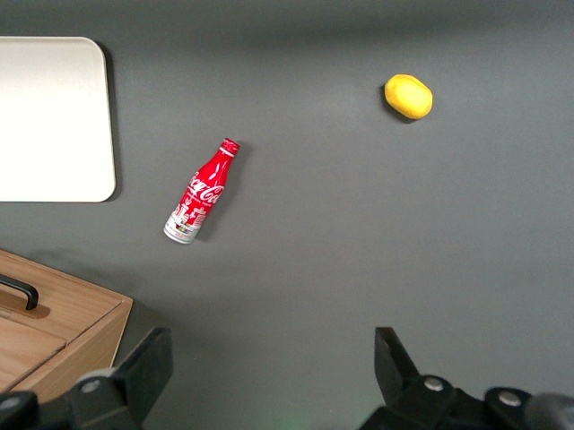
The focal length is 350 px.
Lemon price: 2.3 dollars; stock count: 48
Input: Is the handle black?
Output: Yes, it's black.
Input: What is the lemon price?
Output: 2.3 dollars
Input: How far does the bottle at x=201, y=193 lie from the point of view of this shot in cm?
Output: 54.5 centimetres
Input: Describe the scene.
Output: A red and white Coca-Cola bottle lies on a plain grey surface, with a yellow lemon-like object farther off to the right. A white rounded-corner tray or board is at the upper left, and a wooden box with a black handle is at the lower left. Two black gripper fingers show at the bottom edge.
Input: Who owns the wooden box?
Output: Can't tell from the photo.
